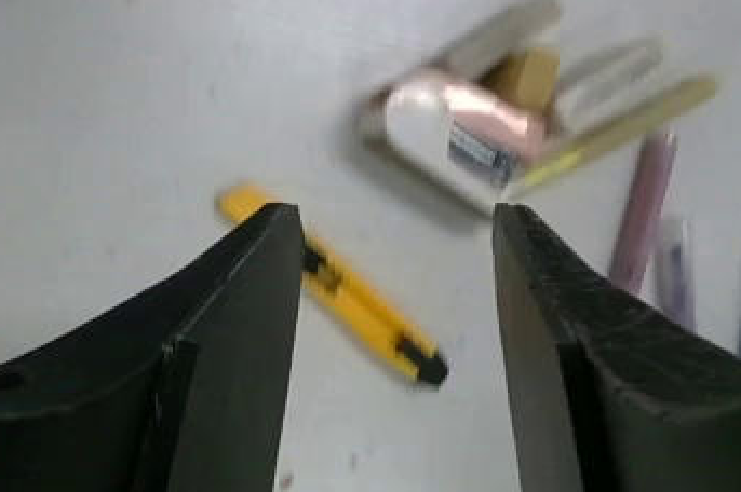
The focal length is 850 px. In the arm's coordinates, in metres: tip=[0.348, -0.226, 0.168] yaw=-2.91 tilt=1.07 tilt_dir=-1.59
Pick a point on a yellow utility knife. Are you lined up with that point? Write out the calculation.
Yellow utility knife: at (338, 288)
Where the gripper would land if lowered straight down: (229, 230)
Gap right in the image ~ 0.037 m
Gap up in the image ~ -0.020 m
Image right, in the arm's axes = (cos(yaw), sin(yaw)) = (cos(-2.91), sin(-2.91)) = (-0.973, -0.230)
Image up, in the arm's axes = (-sin(yaw), cos(yaw)) = (0.230, -0.973)
Move = gap right * image right + gap up * image up = 0.037 * (-0.973, -0.230) + (-0.020) * (0.230, -0.973) = (-0.041, 0.011) m
Target = tip + move = (0.348, -0.226) + (-0.041, 0.011) = (0.307, -0.215) m
Distance to move = sqrt((-0.041)**2 + 0.011**2) = 0.042 m
Lined up (within 0.02 m)? 0.042 >= 0.02, so no
